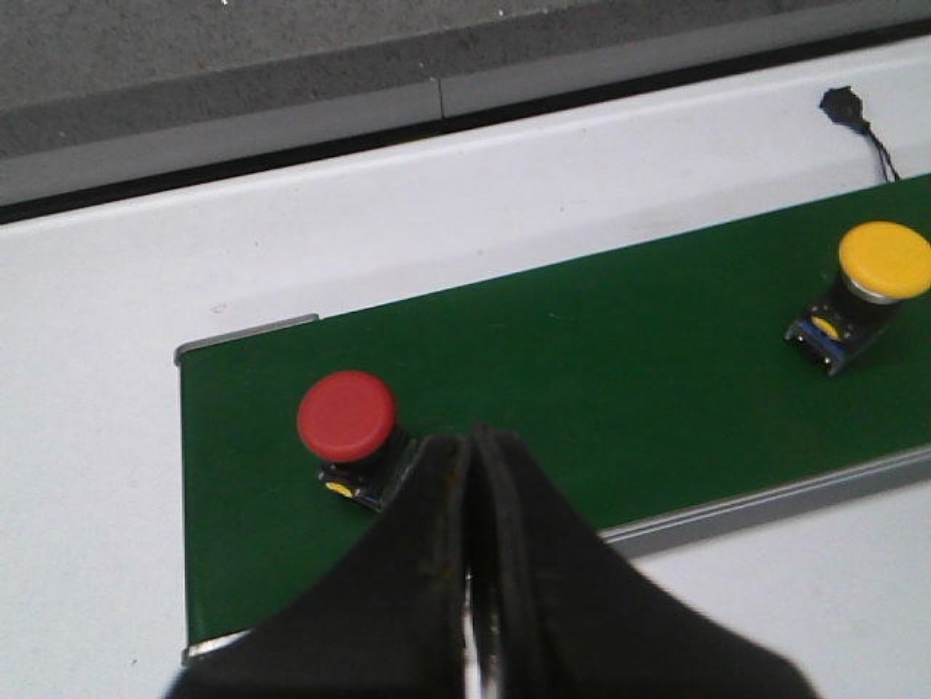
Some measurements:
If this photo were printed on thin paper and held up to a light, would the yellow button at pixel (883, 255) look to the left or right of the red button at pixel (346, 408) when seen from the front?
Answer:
right
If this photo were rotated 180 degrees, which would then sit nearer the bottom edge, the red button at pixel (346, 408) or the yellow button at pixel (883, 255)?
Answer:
the yellow button
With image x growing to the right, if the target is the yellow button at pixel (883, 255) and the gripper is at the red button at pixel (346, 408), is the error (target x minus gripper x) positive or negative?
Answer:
positive
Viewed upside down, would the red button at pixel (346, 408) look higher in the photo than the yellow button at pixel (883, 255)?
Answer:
yes
